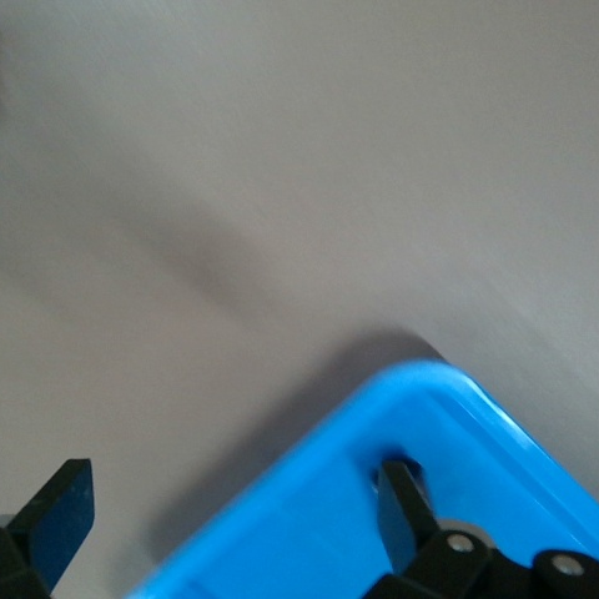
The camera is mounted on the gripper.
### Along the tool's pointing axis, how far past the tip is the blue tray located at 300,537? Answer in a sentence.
To be level with the blue tray located at 300,537, the gripper must still advance 12.5 centimeters.

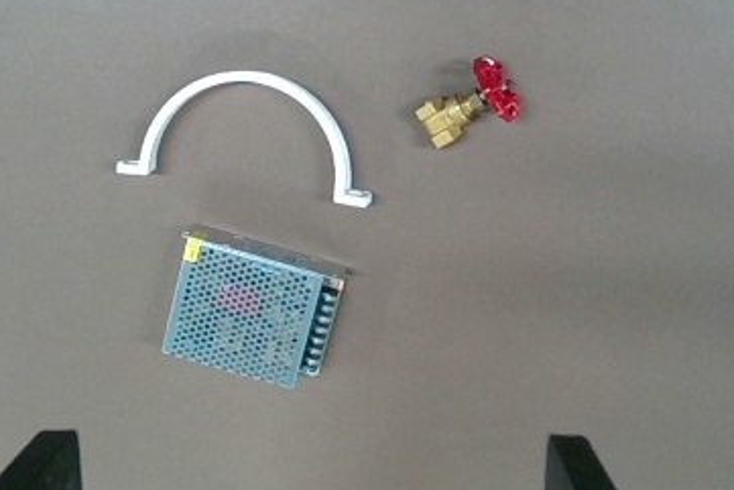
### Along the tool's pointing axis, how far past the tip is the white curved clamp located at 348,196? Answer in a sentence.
To be level with the white curved clamp located at 348,196, the gripper must still advance 44.4 centimeters.

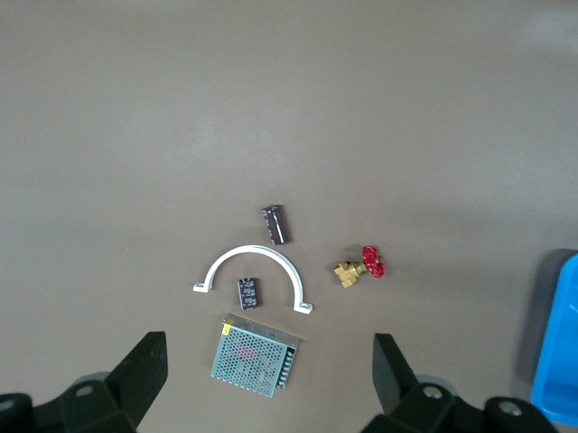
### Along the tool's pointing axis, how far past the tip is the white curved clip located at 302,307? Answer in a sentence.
To be level with the white curved clip located at 302,307, the gripper must still advance 39.2 centimeters.

